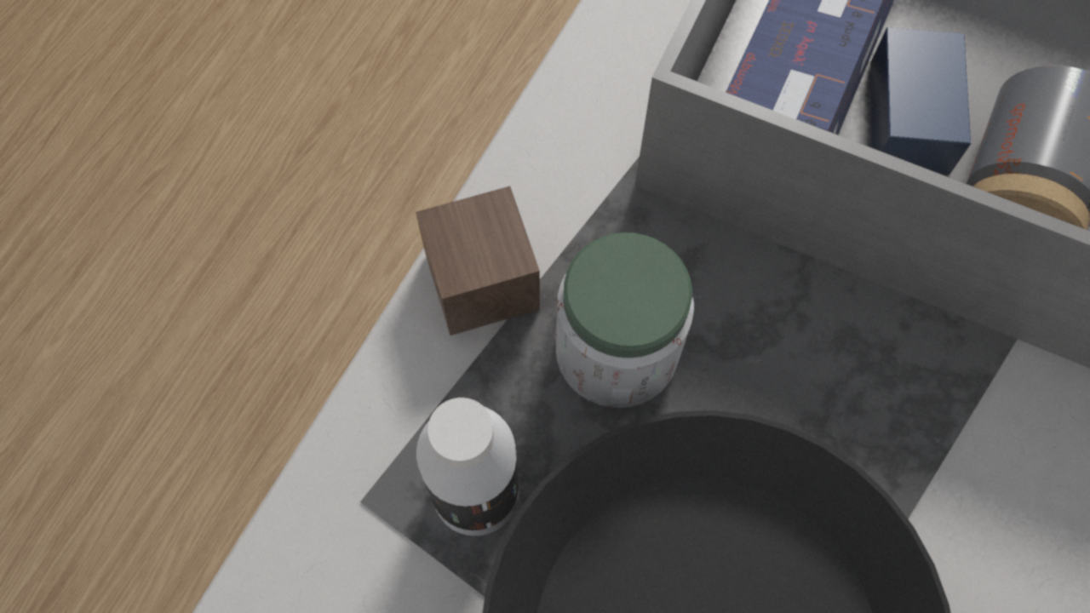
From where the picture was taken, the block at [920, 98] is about 26.7 in away.
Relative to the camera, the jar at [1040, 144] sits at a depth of 24.7 in.
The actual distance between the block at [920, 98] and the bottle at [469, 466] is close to 14.7 in.
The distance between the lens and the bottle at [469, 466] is 20.3 in.
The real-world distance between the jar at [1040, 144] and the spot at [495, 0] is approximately 49.6 in.
